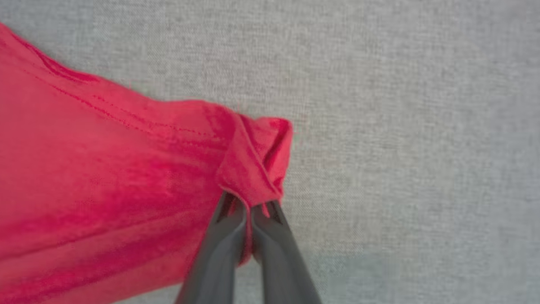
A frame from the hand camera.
The cushion at (x=441, y=120) — depth?
roughly 15.4 cm
The spot at (x=511, y=62) — depth?
roughly 16.1 cm
The garment at (x=46, y=177) — depth?
roughly 12.1 cm
The spot at (x=167, y=257) — depth?
roughly 13.0 cm
The spot at (x=206, y=205) — depth?
roughly 12.9 cm
The spot at (x=535, y=77) — depth?
roughly 16.4 cm
Length of the straight line joining the cushion at (x=441, y=120) and the garment at (x=46, y=177)?
roughly 20.2 cm
